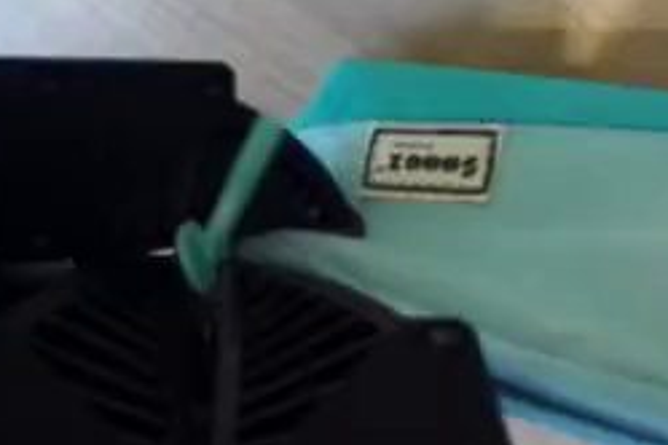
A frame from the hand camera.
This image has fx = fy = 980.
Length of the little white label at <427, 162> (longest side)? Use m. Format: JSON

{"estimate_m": 0.031}

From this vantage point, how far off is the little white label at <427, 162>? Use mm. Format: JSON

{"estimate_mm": 245}

